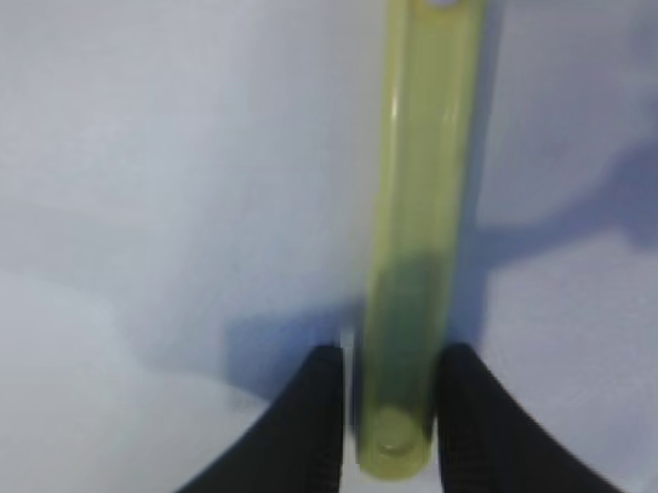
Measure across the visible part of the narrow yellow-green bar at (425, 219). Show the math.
Physical size ≈ 1.4 cm
Edges: (376, 215), (458, 222)
Apparent size = √((458 - 376)² + (222 - 215)²) = 82 px
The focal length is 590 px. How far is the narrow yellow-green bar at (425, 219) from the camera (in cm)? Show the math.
Distance = focal length · physical size / apparent size = 590 · 1.4 / 82 = 10.1 cm
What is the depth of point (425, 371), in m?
0.110
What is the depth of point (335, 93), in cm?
10.0
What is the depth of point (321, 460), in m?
0.091
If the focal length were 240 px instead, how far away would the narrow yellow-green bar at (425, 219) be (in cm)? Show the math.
Distance = focal length · physical size / apparent size = 240 · 1.4 / 82 = 4.1 cm
